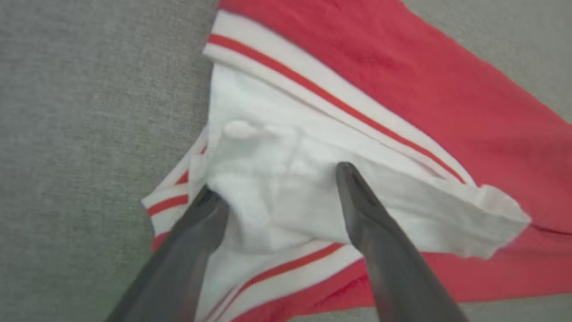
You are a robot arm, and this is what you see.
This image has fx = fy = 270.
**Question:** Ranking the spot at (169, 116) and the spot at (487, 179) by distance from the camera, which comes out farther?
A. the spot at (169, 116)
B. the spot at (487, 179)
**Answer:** B. the spot at (487, 179)

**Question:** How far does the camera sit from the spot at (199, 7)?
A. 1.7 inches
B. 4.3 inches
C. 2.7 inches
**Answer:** B. 4.3 inches

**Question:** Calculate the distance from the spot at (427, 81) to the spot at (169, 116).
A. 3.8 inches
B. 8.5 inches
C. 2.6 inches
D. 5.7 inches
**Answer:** D. 5.7 inches

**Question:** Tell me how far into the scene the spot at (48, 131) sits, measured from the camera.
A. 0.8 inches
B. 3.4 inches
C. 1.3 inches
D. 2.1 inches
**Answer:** B. 3.4 inches

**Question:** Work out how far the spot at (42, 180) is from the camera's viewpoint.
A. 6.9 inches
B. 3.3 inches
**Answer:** B. 3.3 inches

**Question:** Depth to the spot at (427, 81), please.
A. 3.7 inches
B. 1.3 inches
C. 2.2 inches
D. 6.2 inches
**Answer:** D. 6.2 inches

